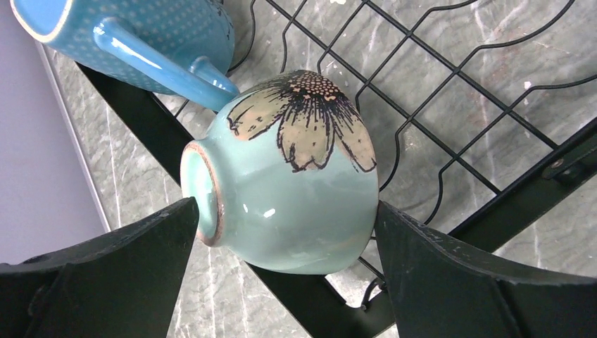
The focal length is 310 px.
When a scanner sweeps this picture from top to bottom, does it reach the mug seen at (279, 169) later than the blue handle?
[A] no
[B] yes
[B] yes
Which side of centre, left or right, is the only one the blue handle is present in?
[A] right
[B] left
[B] left
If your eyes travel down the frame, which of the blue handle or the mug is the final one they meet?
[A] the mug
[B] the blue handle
[A] the mug
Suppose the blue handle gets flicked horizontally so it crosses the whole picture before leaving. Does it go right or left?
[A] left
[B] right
[B] right
